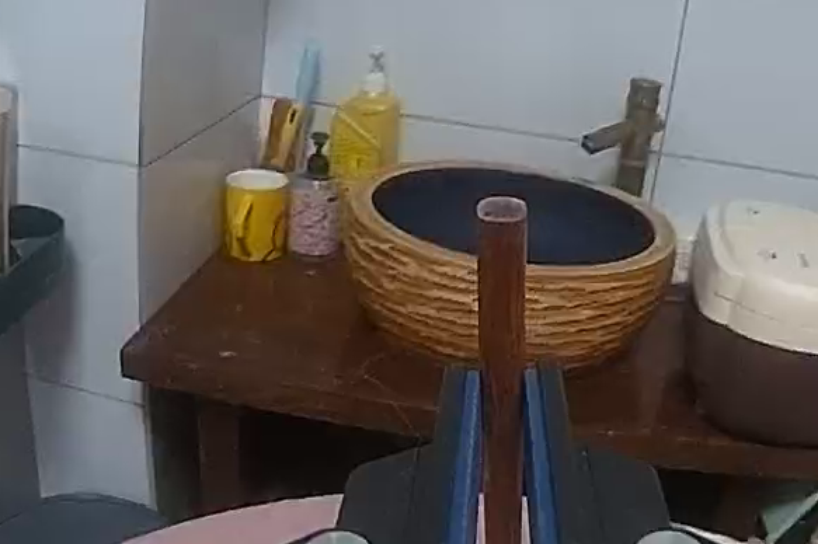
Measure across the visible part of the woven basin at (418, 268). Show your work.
True size: about 34.6 cm
Edges: (346, 247), (667, 285)
Size in pixels = sqrt((667 - 346)^2 + (285 - 247)^2) = 323 px
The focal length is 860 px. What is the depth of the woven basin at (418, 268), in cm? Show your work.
Distance from the camera = focal length * true size / size in pixels = 860 * 34.6 / 323 = 92.1 cm
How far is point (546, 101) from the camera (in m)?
1.227
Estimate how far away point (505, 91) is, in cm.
122.5
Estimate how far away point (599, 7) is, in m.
1.190
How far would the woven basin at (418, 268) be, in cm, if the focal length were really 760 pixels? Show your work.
Distance from the camera = focal length * true size / size in pixels = 760 * 34.6 / 323 = 81.4 cm
